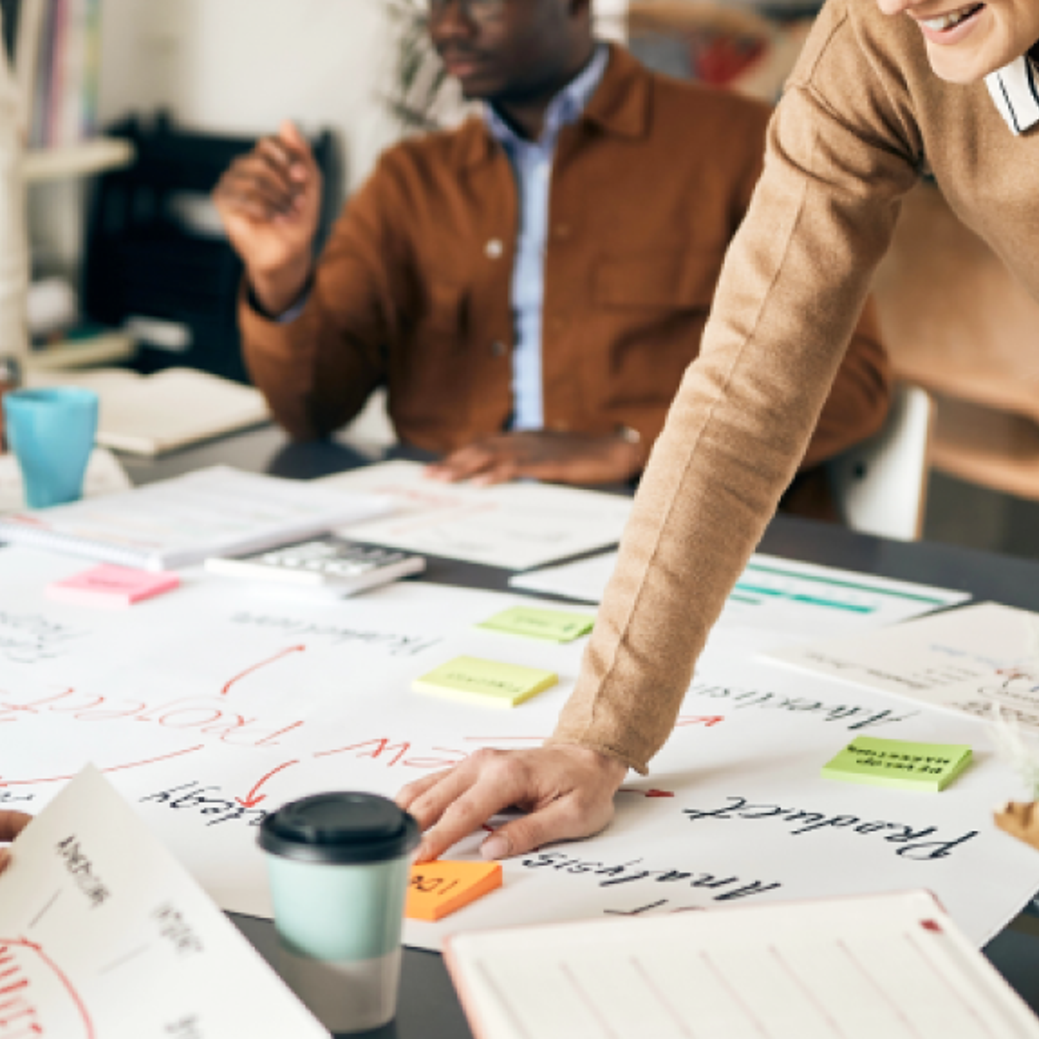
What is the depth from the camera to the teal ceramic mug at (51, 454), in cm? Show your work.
Edges: (51, 386), (51, 506)
Real size across the view ~ 11.0 cm
Apparent size = 506 - 386 = 120 px
Focal length ~ 1680 px
Distance = focal length * real size / apparent size = 1680 * 11.0 / 120 = 154.0 cm
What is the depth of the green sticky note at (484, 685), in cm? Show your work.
Edges: (411, 685), (557, 676)
Real size across the view ~ 9.7 cm
Apparent size = sqrt((557 - 411)**2 + (685 - 676)**2) = 146 px
Distance = focal length * real size / apparent size = 1680 * 9.7 / 146 = 111.6 cm
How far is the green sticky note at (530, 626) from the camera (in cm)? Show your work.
Edges: (482, 620), (589, 633)
Real size across the view ~ 7.9 cm
Apparent size = sqrt((589 - 482)**2 + (633 - 620)**2) = 108 px
Distance = focal length * real size / apparent size = 1680 * 7.9 / 108 = 122.9 cm
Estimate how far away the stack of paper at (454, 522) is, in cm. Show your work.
Edges: (315, 484), (622, 532)
Real size across the view ~ 28.2 cm
Apparent size = sqrt((622 - 315)**2 + (532 - 484)**2) = 311 px
Distance = focal length * real size / apparent size = 1680 * 28.2 / 311 = 152.3 cm
